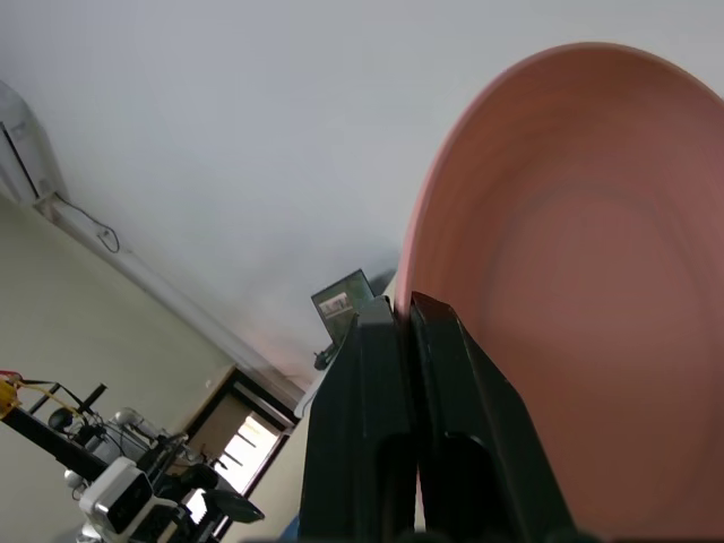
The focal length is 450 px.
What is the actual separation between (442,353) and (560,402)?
0.08 metres

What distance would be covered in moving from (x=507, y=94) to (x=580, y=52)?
0.095 ft

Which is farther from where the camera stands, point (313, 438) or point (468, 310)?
point (468, 310)

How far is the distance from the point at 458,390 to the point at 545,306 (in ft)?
0.27

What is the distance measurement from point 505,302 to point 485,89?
0.196 ft

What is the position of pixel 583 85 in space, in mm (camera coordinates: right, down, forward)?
(69, -57, 135)

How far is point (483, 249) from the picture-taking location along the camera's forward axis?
0.426 feet

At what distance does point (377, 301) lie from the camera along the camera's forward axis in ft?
0.29

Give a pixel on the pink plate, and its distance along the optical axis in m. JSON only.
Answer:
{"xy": [588, 306], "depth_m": 0.145}

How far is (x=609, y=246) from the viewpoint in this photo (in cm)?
15.3

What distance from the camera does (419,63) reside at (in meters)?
0.68

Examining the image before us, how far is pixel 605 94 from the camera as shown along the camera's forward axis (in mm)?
142

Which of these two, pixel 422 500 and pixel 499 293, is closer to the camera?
pixel 422 500

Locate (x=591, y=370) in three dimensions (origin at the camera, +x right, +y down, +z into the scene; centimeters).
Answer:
(7.3, 3.1, 13.9)

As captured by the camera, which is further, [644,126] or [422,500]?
[644,126]

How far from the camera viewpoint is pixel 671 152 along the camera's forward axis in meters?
0.16

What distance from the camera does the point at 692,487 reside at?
136mm

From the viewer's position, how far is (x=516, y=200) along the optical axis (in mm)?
139
